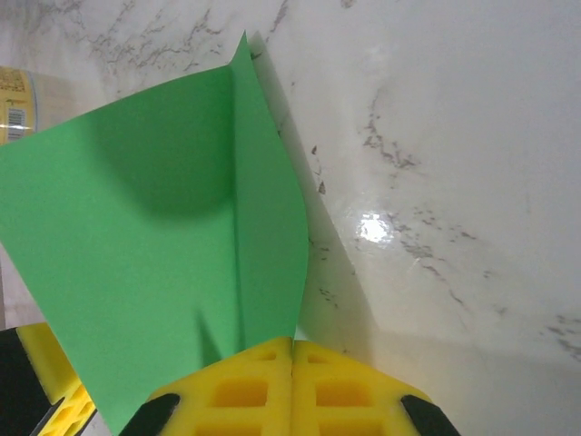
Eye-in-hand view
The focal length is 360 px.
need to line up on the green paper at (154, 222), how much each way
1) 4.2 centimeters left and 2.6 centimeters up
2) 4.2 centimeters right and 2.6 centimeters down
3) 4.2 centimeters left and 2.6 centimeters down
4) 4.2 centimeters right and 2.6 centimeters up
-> 1
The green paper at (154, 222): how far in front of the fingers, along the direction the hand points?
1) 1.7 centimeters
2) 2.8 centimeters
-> 2
